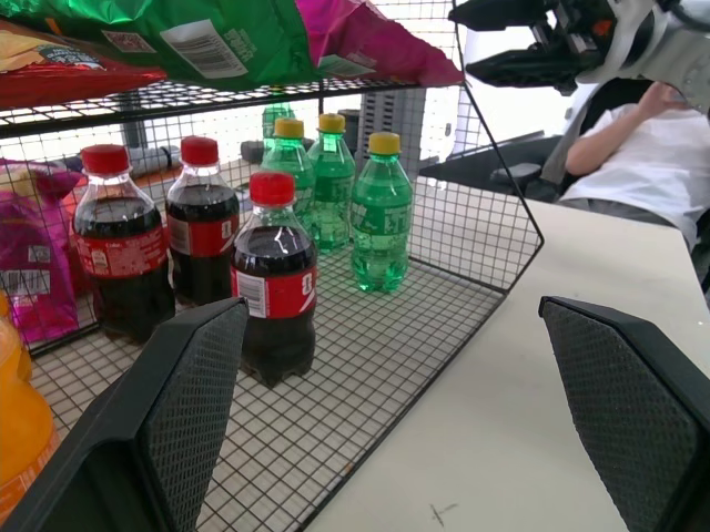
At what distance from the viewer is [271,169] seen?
0.42 meters

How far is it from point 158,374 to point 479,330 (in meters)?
0.36

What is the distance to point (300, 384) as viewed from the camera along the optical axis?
0.33 meters

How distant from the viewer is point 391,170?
0.40 meters

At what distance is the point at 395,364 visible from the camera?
1.150ft

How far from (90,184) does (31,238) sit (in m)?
0.10

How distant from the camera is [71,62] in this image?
0.463ft

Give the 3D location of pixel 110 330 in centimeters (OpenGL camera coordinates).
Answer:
(-18.6, -4.8, -32.9)

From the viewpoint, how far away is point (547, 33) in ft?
1.09

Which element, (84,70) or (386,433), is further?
(386,433)

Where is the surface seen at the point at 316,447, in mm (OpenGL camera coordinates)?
(-24, -114, -276)

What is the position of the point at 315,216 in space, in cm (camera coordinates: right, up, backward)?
(-4.2, 5.6, -47.9)

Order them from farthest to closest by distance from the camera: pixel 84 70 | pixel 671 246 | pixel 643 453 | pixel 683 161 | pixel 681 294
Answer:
pixel 683 161 → pixel 671 246 → pixel 681 294 → pixel 84 70 → pixel 643 453

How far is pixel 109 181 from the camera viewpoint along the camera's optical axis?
293 mm

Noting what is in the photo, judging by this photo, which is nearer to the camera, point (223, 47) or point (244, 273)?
point (223, 47)

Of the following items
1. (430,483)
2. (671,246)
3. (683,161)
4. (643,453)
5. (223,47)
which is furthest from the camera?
(683,161)

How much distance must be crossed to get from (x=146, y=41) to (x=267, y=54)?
0.05m

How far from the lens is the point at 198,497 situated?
72mm

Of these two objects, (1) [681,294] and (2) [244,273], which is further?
(1) [681,294]

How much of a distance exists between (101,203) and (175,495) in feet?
0.92

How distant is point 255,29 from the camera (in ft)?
0.57

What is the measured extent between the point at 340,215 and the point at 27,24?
349 mm

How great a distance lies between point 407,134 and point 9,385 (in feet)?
1.99
